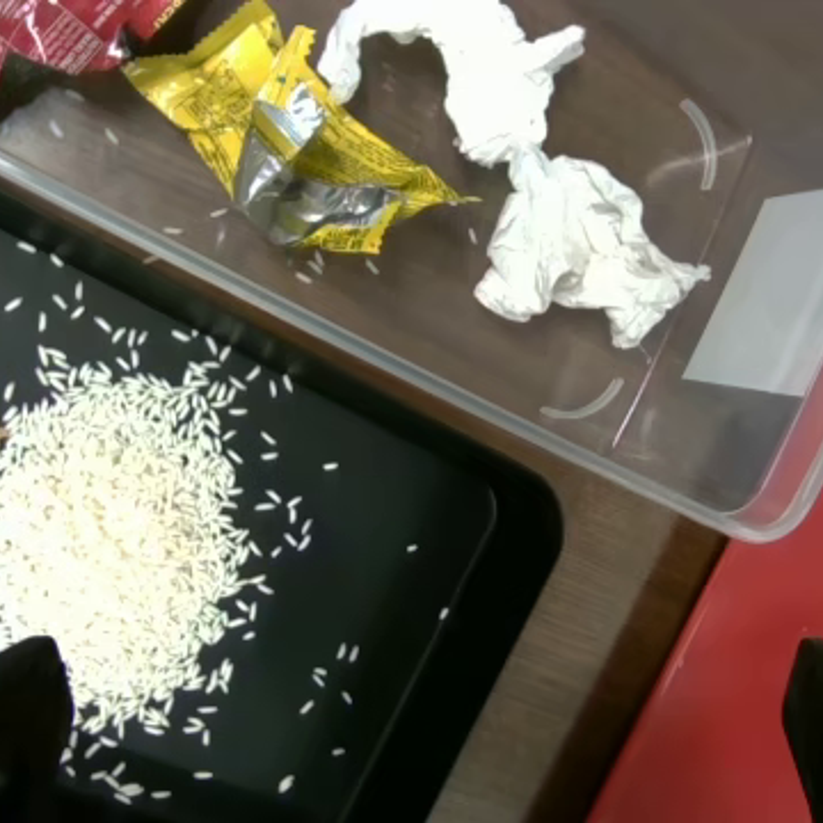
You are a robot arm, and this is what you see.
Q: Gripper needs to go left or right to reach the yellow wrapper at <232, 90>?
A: For the yellow wrapper at <232, 90>, it's left.
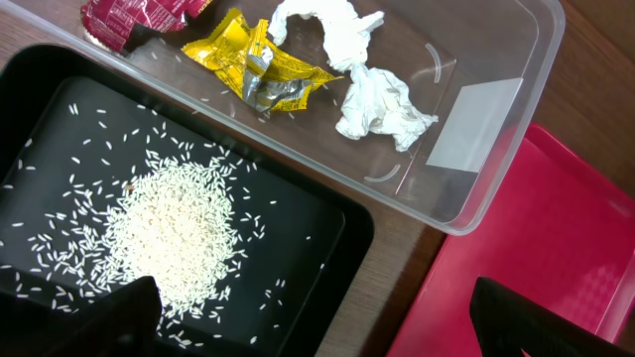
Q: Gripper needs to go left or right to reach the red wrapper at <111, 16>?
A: For the red wrapper at <111, 16>, it's left.
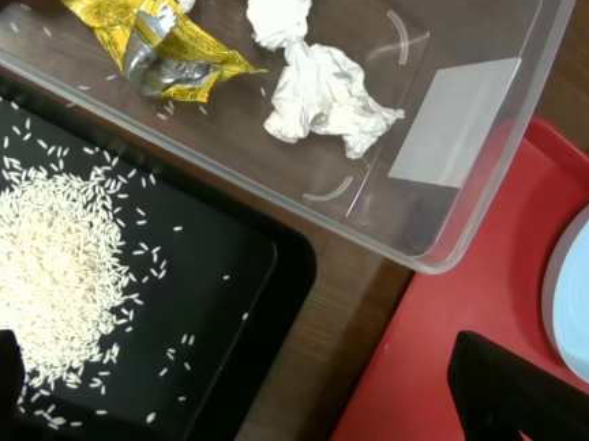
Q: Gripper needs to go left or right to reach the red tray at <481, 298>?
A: For the red tray at <481, 298>, it's right.
